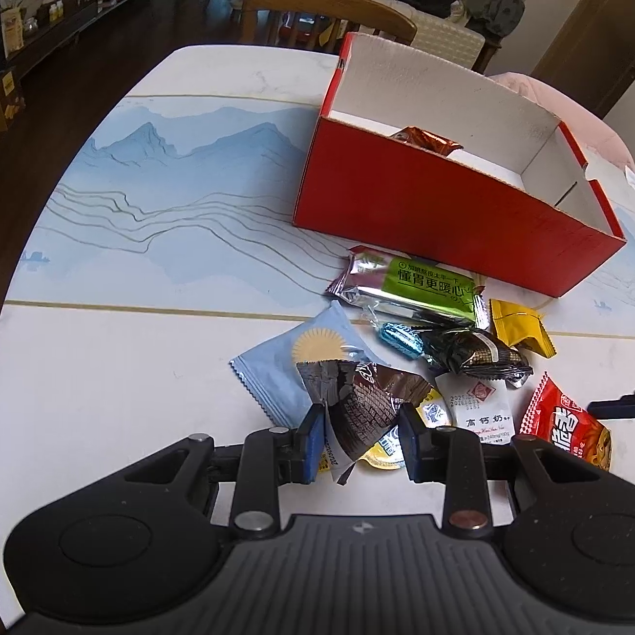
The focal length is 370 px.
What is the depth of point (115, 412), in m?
0.184
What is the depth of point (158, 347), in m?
0.212
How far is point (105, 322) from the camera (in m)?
0.206
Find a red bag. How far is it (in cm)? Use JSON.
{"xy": [563, 429], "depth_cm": 24.1}
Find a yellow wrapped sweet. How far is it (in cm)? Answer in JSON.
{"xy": [518, 325], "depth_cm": 28.3}
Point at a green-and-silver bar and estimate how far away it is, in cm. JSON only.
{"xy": [415, 287], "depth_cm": 26.8}
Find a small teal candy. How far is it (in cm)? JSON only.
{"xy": [400, 338], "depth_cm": 25.6}
